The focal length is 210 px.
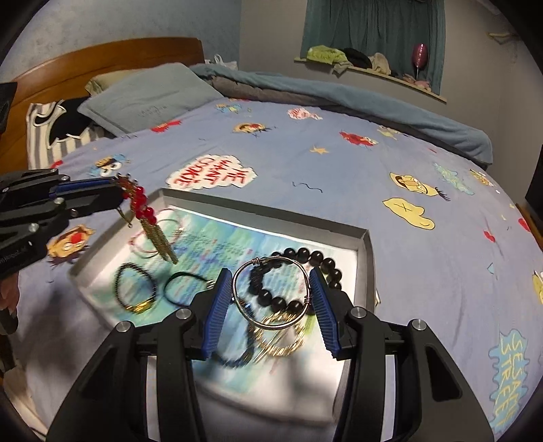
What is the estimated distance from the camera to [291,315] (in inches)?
6.67

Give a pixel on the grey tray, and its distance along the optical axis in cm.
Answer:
(272,213), 24.3 cm

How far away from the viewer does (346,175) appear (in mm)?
385

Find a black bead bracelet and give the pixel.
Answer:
[305,253]

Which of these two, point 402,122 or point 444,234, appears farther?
point 402,122

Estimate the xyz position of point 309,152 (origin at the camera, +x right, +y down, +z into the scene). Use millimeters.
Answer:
(95, -168, 470)

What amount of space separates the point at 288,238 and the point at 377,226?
133 mm

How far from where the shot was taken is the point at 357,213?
293 mm

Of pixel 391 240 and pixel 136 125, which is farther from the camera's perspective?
pixel 136 125

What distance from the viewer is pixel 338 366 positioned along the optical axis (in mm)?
133

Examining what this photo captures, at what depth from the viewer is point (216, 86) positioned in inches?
39.93

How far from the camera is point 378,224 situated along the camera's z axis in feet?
0.895

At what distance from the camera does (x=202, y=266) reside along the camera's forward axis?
21.7cm

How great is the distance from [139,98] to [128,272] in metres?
0.817

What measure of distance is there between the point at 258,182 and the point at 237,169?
63 millimetres

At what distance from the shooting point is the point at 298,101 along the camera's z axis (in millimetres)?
922

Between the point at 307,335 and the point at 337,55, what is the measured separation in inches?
87.28

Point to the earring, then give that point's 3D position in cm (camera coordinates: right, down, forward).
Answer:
(143,207), at (-8.8, -1.1, 12.7)

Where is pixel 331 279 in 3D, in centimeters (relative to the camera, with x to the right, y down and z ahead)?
(6.1, 5.5, 19.2)

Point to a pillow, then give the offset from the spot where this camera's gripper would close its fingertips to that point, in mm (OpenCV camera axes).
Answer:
(149, 95), offset (-517, -589, 546)

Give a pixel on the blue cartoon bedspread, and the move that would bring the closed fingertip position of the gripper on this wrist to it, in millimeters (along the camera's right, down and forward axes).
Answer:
[339, 177], offset (135, -124, 250)

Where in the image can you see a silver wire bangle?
[278, 260]

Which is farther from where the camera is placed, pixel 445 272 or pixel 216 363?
pixel 445 272
